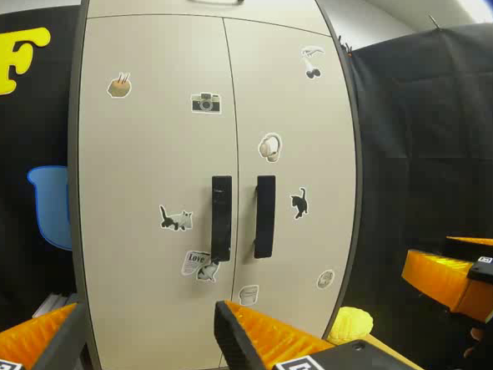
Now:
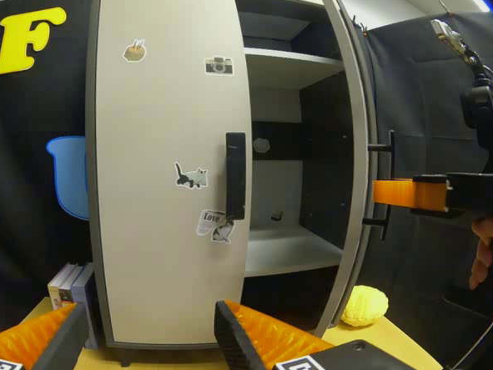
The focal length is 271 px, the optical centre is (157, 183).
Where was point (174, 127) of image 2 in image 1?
[159, 167]
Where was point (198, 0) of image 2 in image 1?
[187, 28]
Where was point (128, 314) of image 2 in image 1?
[116, 342]
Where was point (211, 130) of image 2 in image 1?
[197, 172]
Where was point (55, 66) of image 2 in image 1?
[37, 91]
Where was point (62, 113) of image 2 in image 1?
[44, 140]
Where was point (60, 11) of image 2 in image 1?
[45, 32]
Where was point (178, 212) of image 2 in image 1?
[164, 251]
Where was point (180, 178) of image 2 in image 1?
[165, 221]
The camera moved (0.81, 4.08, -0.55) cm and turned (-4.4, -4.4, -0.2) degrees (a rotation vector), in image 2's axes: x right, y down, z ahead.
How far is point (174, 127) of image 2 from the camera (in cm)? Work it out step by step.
Same point in image 1: (159, 167)
Lens distortion: too large to triangulate
Depth by eye ≈ 41.8 cm
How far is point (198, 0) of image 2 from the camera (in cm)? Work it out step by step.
Same point in image 1: (187, 28)
Lens distortion: too large to triangulate
Depth by eye ≈ 38.4 cm
